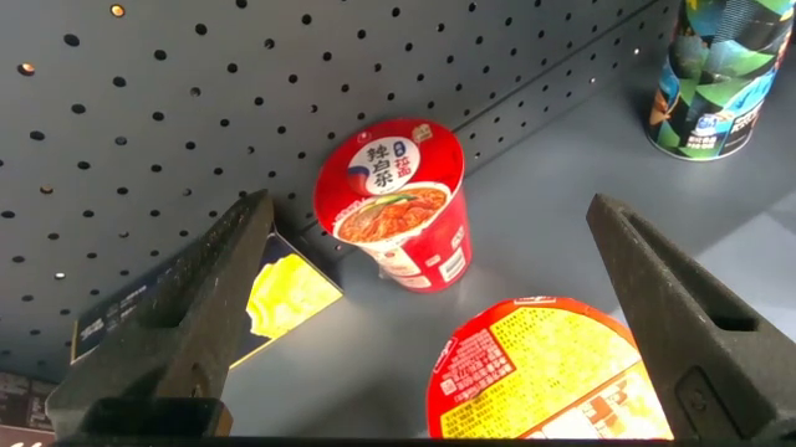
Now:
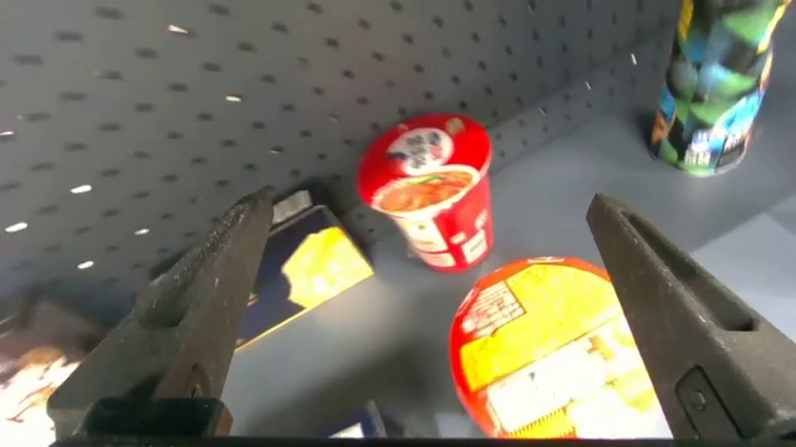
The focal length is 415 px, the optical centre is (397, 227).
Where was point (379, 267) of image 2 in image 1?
[349, 289]
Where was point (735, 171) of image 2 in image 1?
[739, 157]
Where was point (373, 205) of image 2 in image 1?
[334, 233]
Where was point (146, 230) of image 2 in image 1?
[71, 275]
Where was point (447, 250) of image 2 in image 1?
[421, 273]
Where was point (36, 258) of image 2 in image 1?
out of view
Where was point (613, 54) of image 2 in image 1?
[595, 34]
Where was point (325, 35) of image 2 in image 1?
[257, 36]
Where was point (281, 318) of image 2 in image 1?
[246, 350]
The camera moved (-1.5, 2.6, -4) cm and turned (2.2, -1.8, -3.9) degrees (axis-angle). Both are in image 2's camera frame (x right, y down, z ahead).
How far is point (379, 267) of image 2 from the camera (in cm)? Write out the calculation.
Same point in image 1: (349, 289)
Lens distortion: small
Without the rotation = (349, 289) rotated by (-2.2, 1.8, 3.9) degrees = (357, 302)
Shift in y = 302 - 267 = 35 px
Pixels from centre = 302 - 227 = 75 px
Depth = (focal length * move down - pixels from centre * move ahead) / shift = (415 * 2.6 - 75 * (-4)) / 35 = (1079 - (-300)) / 35 = 1379 / 35 = 39.4 cm
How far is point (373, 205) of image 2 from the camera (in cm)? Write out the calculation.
Same point in image 1: (334, 233)
Lens distortion: small
Without the rotation = (334, 233) rotated by (-2.2, 1.8, 3.9) degrees = (346, 245)
Shift in y = 245 - 205 = 40 px
Pixels from centre = 245 - 227 = 18 px
Depth = (focal length * move down - pixels from centre * move ahead) / shift = (415 * 2.6 - 18 * (-4)) / 40 = (1079 - (-72)) / 40 = 1151 / 40 = 28.8 cm
